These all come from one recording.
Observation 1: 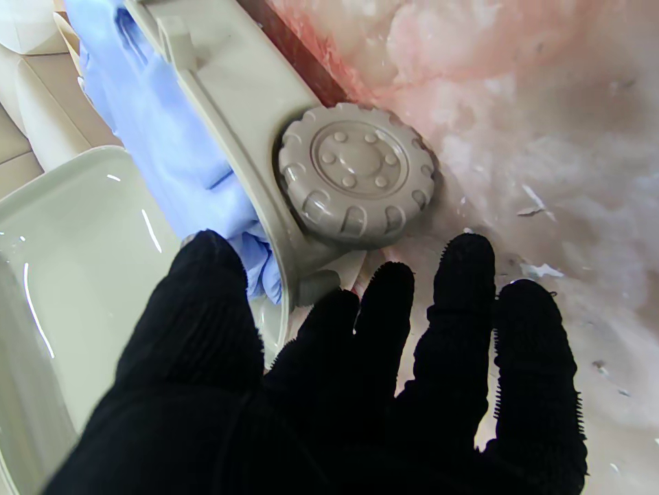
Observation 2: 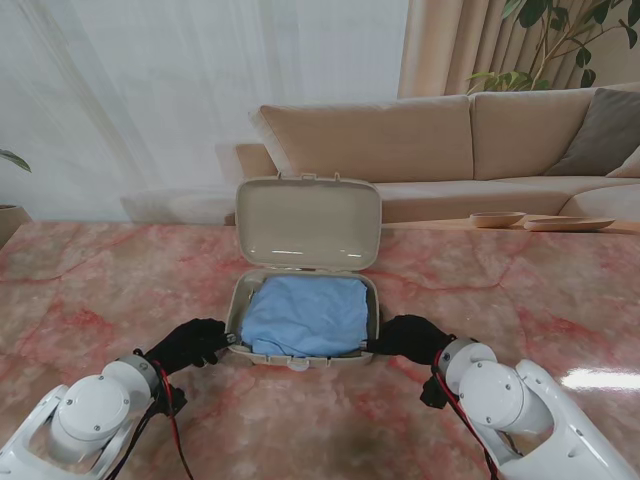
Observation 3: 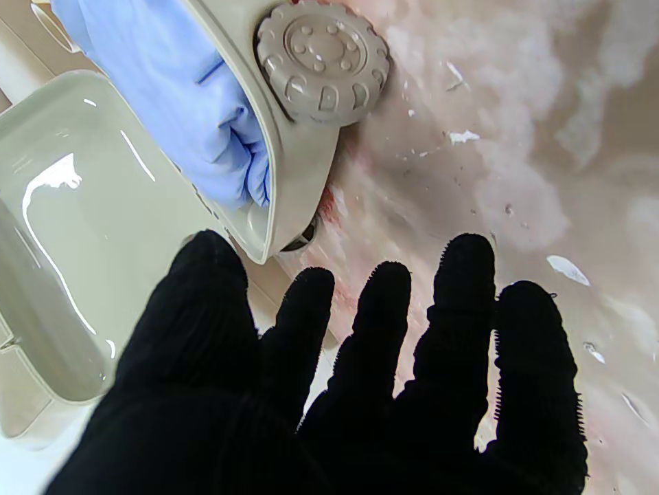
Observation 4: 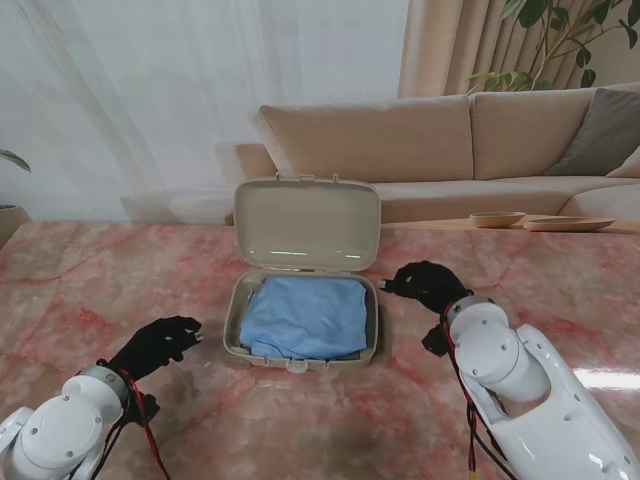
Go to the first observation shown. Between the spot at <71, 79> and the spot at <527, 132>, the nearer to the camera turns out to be the spot at <527, 132>.
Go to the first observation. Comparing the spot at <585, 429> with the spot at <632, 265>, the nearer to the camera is the spot at <632, 265>.
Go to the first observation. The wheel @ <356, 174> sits 12.8 cm from the camera.
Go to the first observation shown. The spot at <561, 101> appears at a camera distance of 10.7 cm.
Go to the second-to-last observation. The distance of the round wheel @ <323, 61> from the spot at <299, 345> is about 11.2 cm.
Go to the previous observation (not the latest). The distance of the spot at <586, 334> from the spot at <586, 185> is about 7.2 cm.
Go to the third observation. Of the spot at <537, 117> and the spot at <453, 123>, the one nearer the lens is the spot at <537, 117>.
